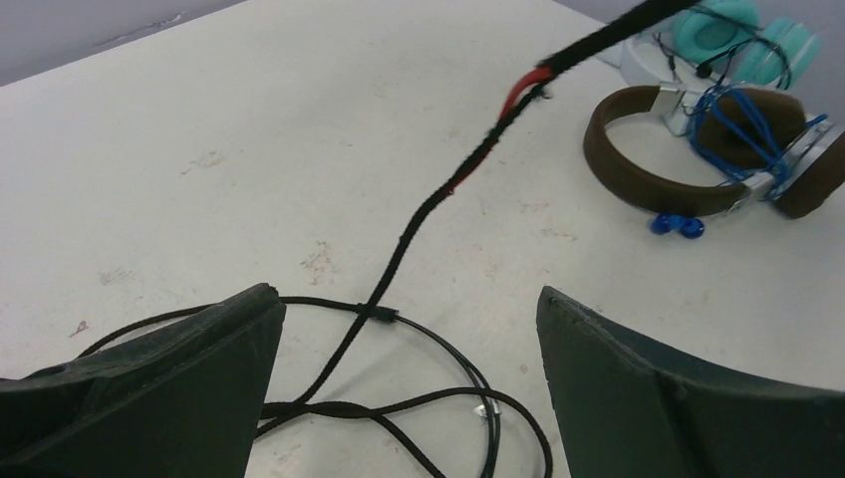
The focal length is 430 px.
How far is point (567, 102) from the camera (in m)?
0.46
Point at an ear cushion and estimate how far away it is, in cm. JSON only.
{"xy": [819, 181], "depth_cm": 34.7}
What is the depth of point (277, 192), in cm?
34.8
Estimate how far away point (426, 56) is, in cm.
48.7
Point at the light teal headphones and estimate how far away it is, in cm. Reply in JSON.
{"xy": [716, 30], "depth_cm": 49.9}
